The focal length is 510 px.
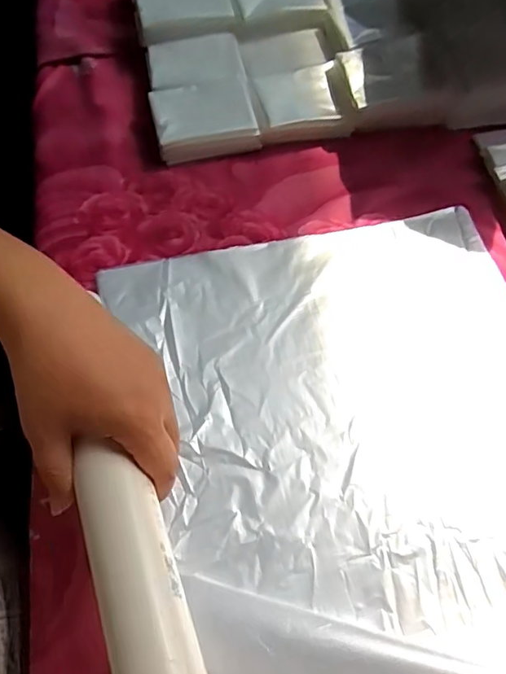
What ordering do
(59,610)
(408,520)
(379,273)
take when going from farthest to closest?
(379,273), (408,520), (59,610)

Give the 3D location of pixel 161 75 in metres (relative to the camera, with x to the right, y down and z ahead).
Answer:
(-0.081, -0.230, 0.462)

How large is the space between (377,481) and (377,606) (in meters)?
0.072

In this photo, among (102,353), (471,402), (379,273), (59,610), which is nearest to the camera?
(102,353)

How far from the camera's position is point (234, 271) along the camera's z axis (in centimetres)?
39.9

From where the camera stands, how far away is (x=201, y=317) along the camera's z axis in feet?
1.264

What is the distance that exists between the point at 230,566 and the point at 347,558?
70 millimetres

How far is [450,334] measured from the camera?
38.3 cm

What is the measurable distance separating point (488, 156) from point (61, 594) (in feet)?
1.528

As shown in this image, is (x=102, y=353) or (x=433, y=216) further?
(x=433, y=216)

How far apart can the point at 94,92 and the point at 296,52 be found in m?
0.193

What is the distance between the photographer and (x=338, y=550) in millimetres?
307

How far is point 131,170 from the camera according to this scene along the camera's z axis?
445 millimetres

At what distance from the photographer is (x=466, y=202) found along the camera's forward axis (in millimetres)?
437

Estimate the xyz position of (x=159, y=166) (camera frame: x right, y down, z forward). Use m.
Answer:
(-0.081, -0.146, 0.448)

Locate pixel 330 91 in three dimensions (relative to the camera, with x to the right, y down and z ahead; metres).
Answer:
(0.068, -0.214, 0.458)

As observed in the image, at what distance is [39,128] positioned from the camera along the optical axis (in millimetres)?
469

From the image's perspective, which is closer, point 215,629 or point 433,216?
point 215,629

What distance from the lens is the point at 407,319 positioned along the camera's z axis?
389 mm

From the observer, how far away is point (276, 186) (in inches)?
17.47

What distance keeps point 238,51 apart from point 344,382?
1.068ft

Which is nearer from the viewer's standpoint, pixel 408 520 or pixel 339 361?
pixel 408 520

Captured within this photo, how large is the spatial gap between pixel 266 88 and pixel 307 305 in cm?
20.5
